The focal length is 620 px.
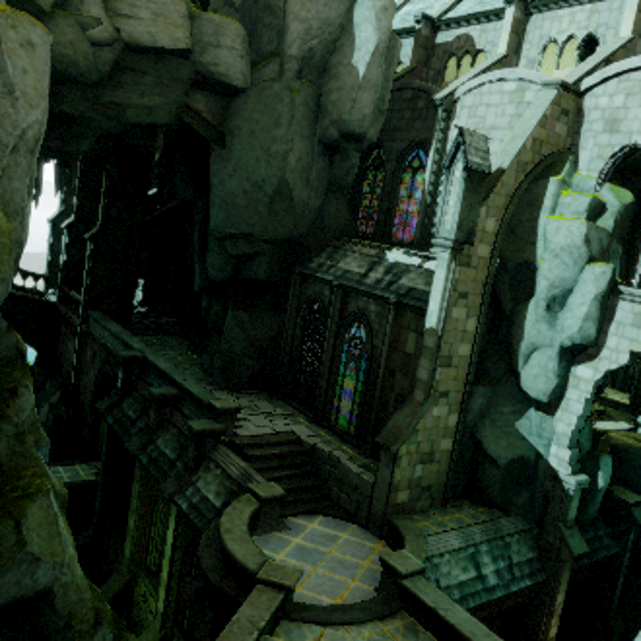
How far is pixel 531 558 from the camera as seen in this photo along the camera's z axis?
20546 mm

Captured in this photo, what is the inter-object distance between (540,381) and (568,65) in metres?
23.0

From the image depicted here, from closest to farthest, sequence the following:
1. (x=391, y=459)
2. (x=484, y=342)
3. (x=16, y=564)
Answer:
(x=16, y=564) → (x=391, y=459) → (x=484, y=342)

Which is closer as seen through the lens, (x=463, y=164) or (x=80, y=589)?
(x=80, y=589)

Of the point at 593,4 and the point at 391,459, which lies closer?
the point at 391,459

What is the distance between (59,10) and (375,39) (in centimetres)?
1094

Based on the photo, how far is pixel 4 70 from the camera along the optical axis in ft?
36.9

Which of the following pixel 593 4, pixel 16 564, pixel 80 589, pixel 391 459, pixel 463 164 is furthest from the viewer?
pixel 593 4

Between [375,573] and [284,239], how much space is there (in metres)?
13.9

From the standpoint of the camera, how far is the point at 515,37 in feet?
87.1

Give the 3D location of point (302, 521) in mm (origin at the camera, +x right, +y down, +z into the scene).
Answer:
(-474, 6486, 20382)

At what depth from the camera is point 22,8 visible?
17.5 metres

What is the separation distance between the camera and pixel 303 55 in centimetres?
2468

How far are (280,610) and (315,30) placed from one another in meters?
20.6

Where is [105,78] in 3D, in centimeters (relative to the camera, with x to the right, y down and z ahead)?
(-729, -843, 2257)

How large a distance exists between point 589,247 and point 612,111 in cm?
475

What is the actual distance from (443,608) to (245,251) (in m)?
16.3

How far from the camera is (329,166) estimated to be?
26.8m

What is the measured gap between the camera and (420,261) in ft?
74.3

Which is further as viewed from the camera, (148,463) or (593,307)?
(148,463)

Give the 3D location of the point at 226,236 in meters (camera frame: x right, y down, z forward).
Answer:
(-3.77, -3.57, 26.66)

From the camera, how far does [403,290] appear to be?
22.0 meters

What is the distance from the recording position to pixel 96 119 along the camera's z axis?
2295 cm
